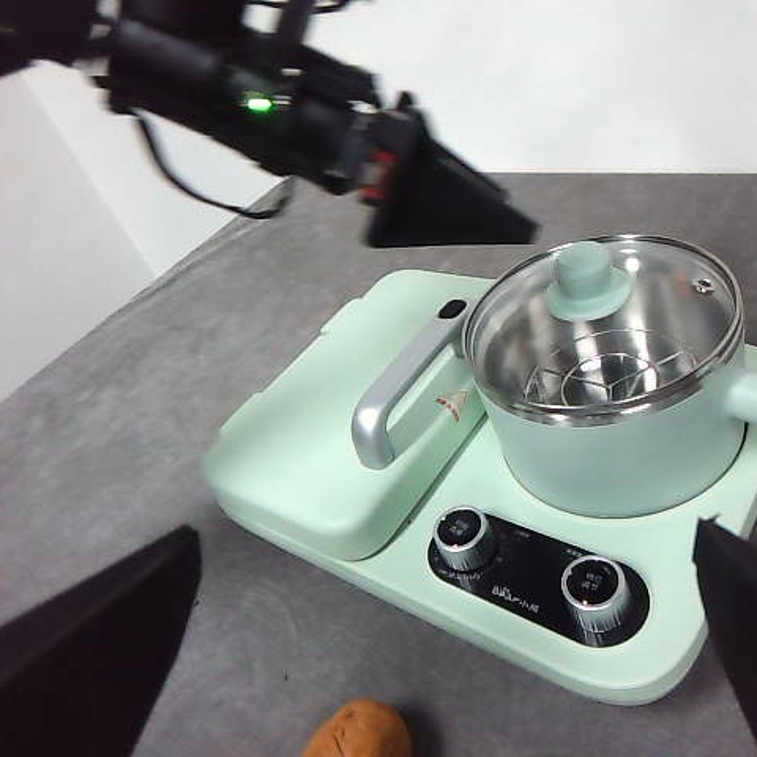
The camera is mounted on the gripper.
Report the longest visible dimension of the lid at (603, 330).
0.152m
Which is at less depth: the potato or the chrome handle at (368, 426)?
The potato
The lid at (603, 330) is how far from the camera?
0.406m
